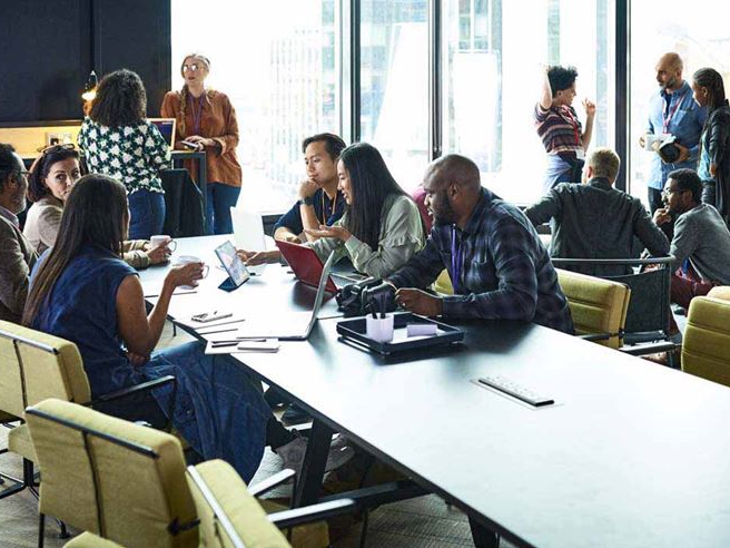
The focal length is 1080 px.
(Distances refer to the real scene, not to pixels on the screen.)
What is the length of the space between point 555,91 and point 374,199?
375cm

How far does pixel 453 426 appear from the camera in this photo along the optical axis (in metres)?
2.43

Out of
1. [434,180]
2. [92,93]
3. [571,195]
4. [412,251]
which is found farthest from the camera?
[92,93]

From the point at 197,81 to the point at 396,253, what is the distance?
409 cm

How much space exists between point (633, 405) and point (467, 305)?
103 centimetres

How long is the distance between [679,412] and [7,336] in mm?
1885

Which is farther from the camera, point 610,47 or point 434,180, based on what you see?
point 610,47

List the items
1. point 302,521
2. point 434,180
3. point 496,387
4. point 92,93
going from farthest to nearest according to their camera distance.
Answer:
point 92,93
point 434,180
point 496,387
point 302,521

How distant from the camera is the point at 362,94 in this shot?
9656mm

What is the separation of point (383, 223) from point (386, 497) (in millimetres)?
2169

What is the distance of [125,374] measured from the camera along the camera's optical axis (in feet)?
11.3

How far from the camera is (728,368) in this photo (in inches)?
136

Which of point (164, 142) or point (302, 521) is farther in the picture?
point (164, 142)

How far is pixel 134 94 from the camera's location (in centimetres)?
633

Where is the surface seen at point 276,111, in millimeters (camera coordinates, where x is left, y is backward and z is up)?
(771, -9371, 1412)

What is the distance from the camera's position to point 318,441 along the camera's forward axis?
3.16 m

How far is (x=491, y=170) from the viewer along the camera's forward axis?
32.2ft

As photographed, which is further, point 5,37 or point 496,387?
point 5,37

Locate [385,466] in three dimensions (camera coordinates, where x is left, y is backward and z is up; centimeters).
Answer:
(-7, -366, -65)

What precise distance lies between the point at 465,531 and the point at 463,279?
90 centimetres

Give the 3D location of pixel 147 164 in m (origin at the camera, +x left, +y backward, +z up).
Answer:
(1.30, -6.43, 0.66)

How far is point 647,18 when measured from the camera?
29.7 feet

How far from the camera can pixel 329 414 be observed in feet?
8.36
